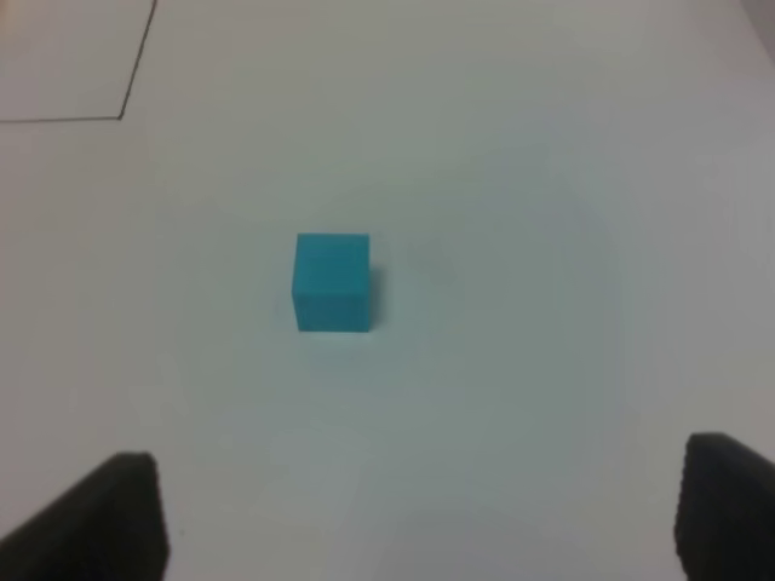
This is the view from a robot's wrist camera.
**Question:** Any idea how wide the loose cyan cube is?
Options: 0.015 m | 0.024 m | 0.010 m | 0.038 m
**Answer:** 0.038 m

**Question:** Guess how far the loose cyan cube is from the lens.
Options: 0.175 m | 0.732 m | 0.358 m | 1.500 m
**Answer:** 0.358 m

